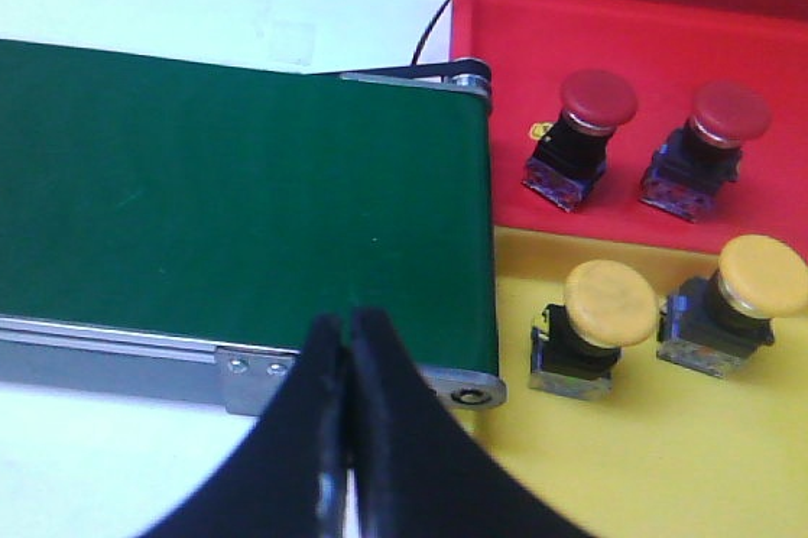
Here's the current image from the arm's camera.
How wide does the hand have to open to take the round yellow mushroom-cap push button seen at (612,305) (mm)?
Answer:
37 millimeters
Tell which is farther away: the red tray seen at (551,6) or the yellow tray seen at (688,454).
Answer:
The red tray
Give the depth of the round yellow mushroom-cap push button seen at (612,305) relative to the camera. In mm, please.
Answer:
290 millimeters
